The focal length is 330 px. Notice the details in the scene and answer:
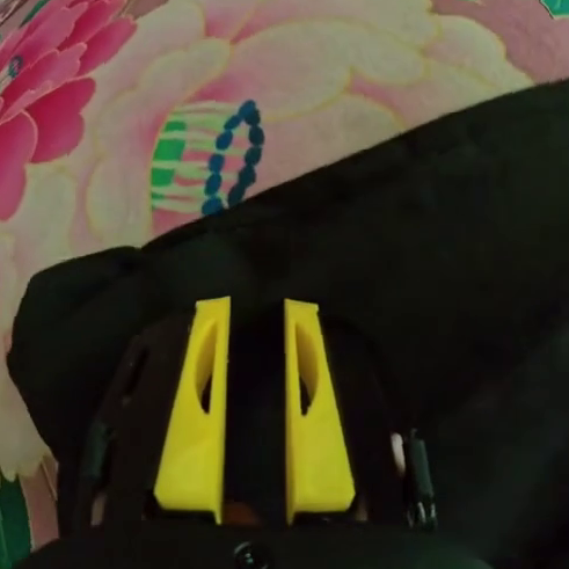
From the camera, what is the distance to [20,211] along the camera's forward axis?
294mm

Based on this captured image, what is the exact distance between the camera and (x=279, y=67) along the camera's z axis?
0.264 meters

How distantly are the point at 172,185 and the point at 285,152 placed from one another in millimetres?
97

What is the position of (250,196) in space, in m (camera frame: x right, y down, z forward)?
(-0.024, -0.066, 0.238)

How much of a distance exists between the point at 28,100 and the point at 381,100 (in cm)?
49.3

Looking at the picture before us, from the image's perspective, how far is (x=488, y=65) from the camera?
0.227m

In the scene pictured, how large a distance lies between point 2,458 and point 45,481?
0.077 metres

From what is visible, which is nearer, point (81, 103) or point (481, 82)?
point (481, 82)

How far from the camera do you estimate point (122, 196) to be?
0.265 meters

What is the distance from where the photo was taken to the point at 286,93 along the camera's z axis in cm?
25.5

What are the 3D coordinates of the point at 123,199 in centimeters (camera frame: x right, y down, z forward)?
(-14.2, -7.8, 26.4)

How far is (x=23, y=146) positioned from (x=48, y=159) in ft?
0.262

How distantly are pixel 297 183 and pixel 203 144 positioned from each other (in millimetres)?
94

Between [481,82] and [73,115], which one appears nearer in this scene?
[481,82]

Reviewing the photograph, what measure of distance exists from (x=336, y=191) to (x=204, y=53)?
0.713 feet

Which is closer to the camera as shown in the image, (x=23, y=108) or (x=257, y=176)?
(x=257, y=176)

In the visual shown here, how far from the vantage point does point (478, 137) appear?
0.731ft

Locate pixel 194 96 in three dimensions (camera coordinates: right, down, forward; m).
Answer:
(-0.082, -0.180, 0.275)

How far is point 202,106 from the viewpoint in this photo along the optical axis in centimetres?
27.0

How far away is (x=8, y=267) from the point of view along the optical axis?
279mm

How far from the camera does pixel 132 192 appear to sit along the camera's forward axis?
0.864 ft
